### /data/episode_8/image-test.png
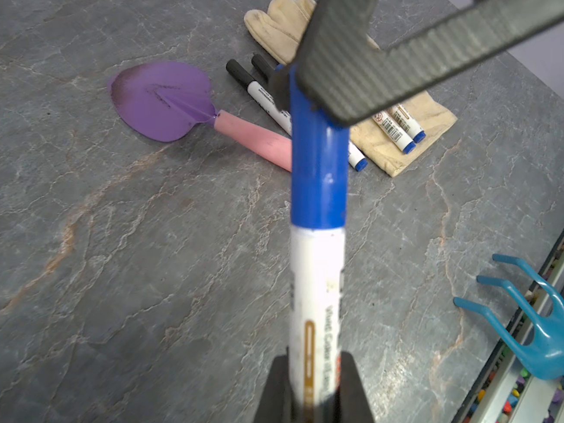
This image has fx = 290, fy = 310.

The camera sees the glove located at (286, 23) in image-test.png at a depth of 34.1 centimetres.
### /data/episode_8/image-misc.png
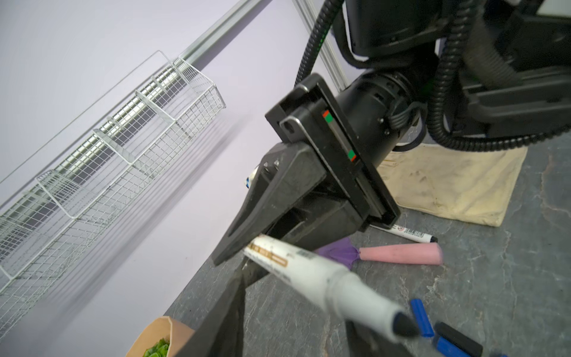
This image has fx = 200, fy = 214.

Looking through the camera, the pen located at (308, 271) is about 6.7 centimetres away.
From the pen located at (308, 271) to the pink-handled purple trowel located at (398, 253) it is 26.0 centimetres.
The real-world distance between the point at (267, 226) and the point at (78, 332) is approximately 71.7 centimetres.
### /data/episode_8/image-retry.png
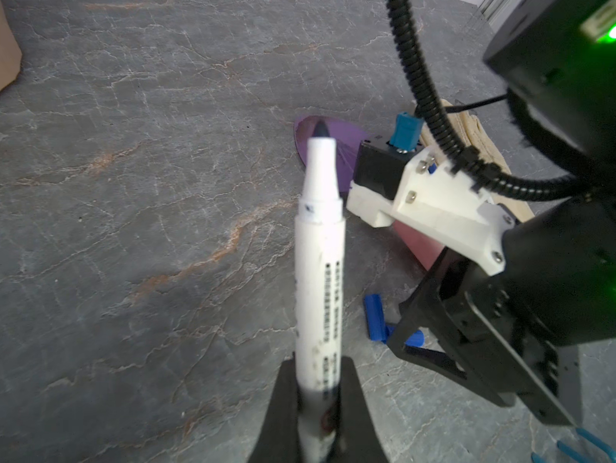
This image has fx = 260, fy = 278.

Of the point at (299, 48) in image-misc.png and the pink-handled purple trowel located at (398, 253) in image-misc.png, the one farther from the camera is the point at (299, 48) in image-misc.png.
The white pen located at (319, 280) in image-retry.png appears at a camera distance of 6.6 centimetres.
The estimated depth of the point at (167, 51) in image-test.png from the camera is 30.7 centimetres.
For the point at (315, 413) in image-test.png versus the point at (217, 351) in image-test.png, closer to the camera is the point at (315, 413) in image-test.png.
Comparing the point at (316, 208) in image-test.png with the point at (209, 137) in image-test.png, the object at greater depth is the point at (209, 137) in image-test.png.
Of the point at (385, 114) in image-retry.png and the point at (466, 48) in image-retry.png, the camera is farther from the point at (466, 48) in image-retry.png.
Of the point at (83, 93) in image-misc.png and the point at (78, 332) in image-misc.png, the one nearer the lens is the point at (83, 93) in image-misc.png.
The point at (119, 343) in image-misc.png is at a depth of 53.3 centimetres.
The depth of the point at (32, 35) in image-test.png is 28.9 centimetres.
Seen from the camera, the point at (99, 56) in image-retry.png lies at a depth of 23.3 centimetres.
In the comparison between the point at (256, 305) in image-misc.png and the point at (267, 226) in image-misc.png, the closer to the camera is the point at (267, 226) in image-misc.png.
